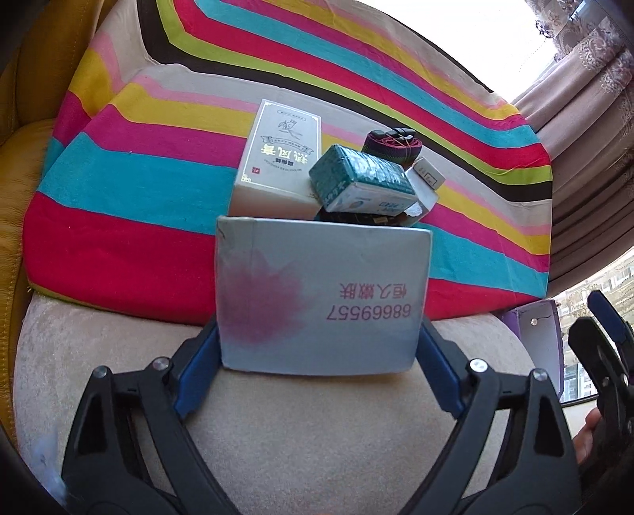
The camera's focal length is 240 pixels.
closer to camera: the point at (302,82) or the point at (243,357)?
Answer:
point at (243,357)
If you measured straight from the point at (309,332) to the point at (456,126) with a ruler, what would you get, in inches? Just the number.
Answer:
22.7
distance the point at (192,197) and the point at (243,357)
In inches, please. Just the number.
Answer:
4.9
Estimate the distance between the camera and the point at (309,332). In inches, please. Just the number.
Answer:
3.7
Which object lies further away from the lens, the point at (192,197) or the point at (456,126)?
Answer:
point at (456,126)
